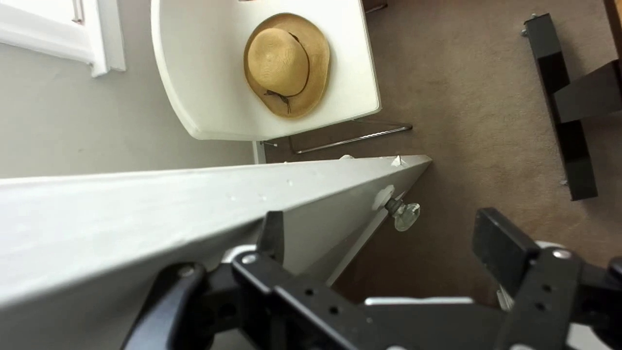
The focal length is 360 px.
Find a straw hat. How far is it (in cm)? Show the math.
Pixel: (285, 51)
Endpoints: (257, 95), (321, 31)
Span in the image = sqrt((321 - 257)^2 + (95 - 31)^2) = 91 px
Real span ≈ 28.2 cm
Distance = focal length * real span / span in the image = 360 * 28.2 / 91 = 111.6 cm
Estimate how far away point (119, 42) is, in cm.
100.3
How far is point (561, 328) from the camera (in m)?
0.077
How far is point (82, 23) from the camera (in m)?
0.933
